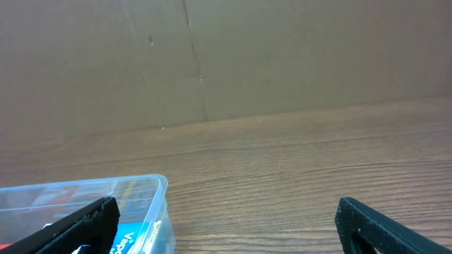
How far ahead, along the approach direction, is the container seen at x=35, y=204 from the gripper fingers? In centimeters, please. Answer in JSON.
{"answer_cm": 15.9}
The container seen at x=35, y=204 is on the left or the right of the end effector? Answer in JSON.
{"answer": "left"}
